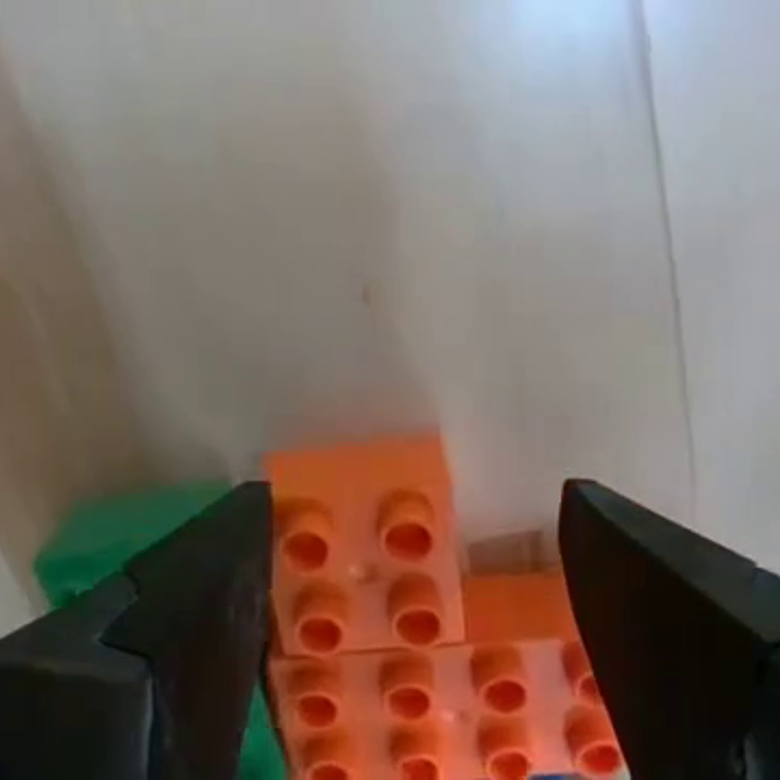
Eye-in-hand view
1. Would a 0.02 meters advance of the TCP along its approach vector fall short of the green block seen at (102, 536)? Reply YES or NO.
NO
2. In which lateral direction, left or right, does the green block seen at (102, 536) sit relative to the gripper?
left
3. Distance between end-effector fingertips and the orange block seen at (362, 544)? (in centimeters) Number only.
0.9
